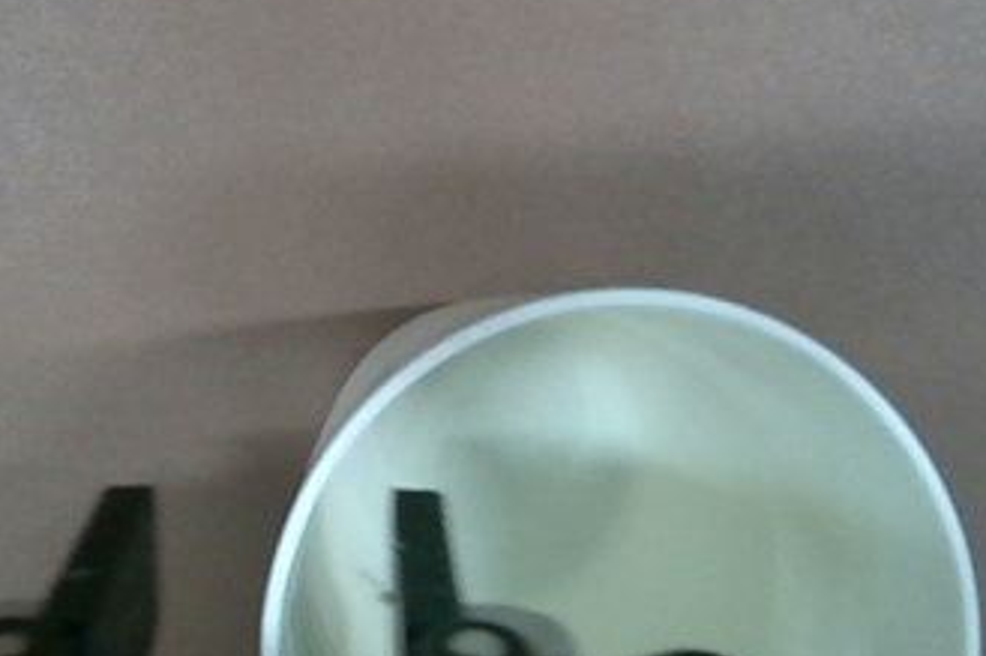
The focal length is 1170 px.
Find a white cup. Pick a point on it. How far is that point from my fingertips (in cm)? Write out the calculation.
Where the fingertips would meet: at (269, 598), depth ≈ 16.4 cm
White cup: at (669, 474), depth ≈ 19.6 cm
Ahead = object depth - fingertip depth = 19.6 - 16.4 = 3.2 cm
Right of the fingertips ≈ 6.6 cm
Down from the fingertips ≈ -0.9 cm
Distance = √(ahead² + right² + down²) = √(3.2² + 6.6² + (-0.9)²) = 7.4 cm
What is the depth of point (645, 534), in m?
0.199
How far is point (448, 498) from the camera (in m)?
0.204
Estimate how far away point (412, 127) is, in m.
0.205
